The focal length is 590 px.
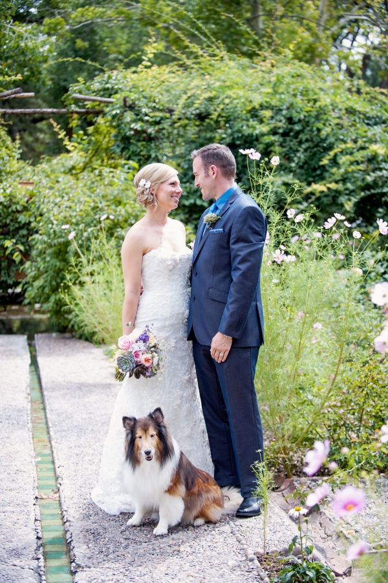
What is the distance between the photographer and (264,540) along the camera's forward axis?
2.71m

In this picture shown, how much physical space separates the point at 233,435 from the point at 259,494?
338mm

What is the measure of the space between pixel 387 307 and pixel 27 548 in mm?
2627

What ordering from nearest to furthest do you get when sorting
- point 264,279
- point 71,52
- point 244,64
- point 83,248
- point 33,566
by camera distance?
point 33,566 < point 264,279 < point 83,248 < point 244,64 < point 71,52

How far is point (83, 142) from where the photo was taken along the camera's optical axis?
387 inches

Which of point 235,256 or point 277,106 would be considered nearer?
point 235,256

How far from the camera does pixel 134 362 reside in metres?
3.20

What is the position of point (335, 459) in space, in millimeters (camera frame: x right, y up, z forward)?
(934, -1109, 3932)

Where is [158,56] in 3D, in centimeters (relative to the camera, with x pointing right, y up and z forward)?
(-98, 644, 1630)

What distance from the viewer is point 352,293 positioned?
148 inches

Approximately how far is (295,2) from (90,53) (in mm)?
5730

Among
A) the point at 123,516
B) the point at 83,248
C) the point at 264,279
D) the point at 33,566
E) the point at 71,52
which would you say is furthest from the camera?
the point at 71,52

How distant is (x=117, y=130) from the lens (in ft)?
29.8

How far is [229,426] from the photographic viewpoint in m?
3.45

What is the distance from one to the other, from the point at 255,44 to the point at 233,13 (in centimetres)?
104

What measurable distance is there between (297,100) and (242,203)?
19.6ft

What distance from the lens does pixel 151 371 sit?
3.25 meters

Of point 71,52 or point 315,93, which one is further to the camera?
point 71,52

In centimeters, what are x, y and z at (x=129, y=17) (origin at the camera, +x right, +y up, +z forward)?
(-167, 707, 1532)

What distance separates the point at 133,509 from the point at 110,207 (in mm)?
5355

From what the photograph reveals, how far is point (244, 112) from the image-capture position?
854 cm

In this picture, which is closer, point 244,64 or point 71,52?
point 244,64

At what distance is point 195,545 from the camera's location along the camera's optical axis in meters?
2.86
